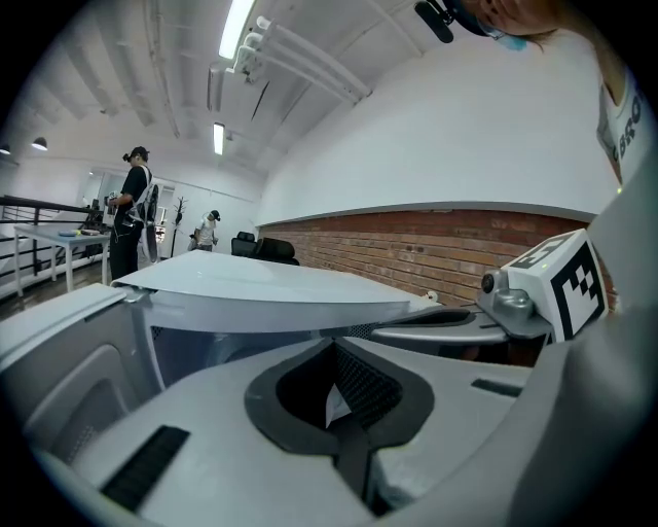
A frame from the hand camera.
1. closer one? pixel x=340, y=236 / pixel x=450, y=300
Pixel x=450, y=300.
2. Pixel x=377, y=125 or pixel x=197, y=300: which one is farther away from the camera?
Pixel x=377, y=125.
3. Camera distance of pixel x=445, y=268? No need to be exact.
28 inches.
